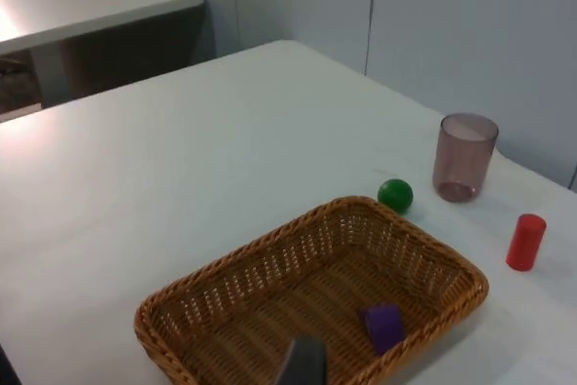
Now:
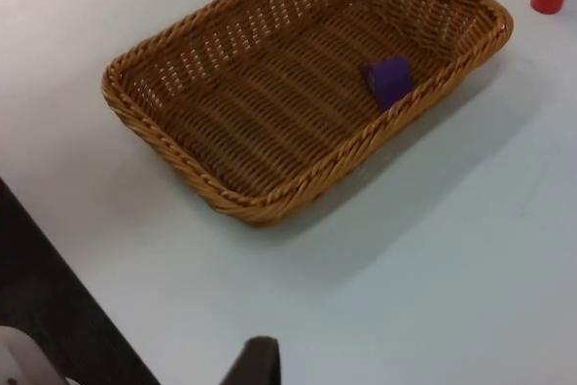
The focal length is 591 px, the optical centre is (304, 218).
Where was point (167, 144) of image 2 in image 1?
[185, 379]
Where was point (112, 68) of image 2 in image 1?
[145, 306]
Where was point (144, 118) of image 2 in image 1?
[167, 352]
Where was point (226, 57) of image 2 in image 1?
[242, 294]
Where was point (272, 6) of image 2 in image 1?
[285, 254]
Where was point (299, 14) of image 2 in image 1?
[307, 260]
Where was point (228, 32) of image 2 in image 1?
[246, 274]
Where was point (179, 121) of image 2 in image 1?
[195, 351]
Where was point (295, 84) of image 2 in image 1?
[300, 321]
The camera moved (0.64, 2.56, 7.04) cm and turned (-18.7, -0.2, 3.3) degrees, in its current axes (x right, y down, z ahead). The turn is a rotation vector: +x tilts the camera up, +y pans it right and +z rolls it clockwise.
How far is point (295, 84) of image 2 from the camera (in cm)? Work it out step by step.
In image 1: (300, 321)
Lens distortion: small
Corrected for the turn = (300, 321) rotated by (18.7, 0.2, -3.3) degrees = (302, 126)
Disparity in y = 126 - 84 = 42 px
Pixels from centre = 126 - 218 = -92 px
Depth = (focal length * move down - pixels from centre * move ahead) / disparity = (591 * 2.56 - (-92) * 7.04) / 42 = (1512.96 - (-647.68)) / 42 = 2160.64 / 42 = 51.4 cm
